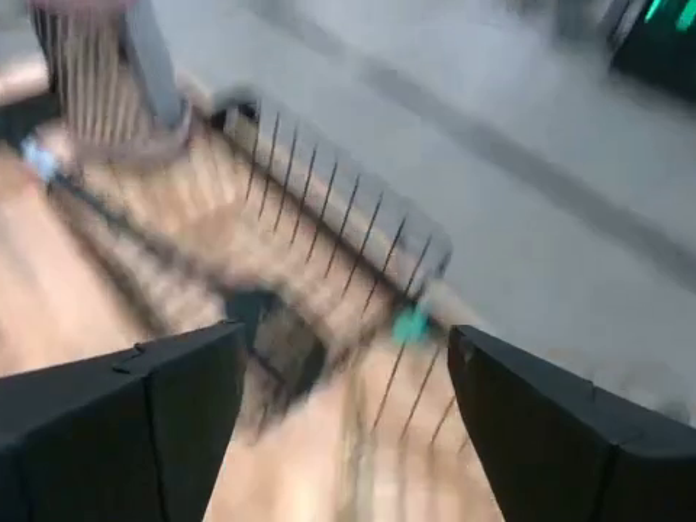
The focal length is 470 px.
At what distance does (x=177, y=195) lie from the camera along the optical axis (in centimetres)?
54.7

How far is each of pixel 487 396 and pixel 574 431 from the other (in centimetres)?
2.4

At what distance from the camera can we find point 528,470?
0.079 meters

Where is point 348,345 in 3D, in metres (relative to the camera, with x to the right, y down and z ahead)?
(0.000, 0.081, 0.452)

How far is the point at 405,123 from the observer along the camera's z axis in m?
2.074

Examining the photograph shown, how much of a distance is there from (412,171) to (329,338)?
4.990 feet

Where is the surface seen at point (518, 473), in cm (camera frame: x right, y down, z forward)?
(2.9, 3.6, 8.2)

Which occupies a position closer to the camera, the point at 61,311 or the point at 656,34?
the point at 61,311

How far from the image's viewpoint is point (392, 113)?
2111mm

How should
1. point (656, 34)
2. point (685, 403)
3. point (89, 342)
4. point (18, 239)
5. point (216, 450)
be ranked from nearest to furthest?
1. point (216, 450)
2. point (89, 342)
3. point (18, 239)
4. point (685, 403)
5. point (656, 34)

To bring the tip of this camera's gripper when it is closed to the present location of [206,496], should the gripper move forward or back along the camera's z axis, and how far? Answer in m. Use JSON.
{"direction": "back", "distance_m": 0.032}

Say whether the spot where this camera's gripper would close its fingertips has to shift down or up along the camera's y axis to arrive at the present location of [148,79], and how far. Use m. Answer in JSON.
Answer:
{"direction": "up", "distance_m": 0.221}

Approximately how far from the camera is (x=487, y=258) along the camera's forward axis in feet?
5.426

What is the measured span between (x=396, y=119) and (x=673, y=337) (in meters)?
1.285

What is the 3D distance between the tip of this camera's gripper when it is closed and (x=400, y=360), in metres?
0.350

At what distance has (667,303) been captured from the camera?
1604mm

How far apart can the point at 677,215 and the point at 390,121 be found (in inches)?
45.31

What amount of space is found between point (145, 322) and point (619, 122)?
7.683ft

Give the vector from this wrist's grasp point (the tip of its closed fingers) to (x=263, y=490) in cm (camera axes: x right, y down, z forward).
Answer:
(-6.8, 16.4, 25.8)

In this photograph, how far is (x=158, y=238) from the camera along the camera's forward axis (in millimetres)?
505

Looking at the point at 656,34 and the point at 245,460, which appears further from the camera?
the point at 656,34

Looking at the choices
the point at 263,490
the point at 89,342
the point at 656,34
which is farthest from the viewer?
the point at 656,34

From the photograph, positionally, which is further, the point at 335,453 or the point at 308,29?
the point at 308,29

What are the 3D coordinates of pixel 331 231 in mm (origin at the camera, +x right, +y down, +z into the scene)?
(-20, -33, 527)

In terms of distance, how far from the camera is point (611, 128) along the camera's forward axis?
7.114ft

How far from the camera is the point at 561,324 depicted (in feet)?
4.990

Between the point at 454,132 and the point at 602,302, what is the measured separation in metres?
0.909
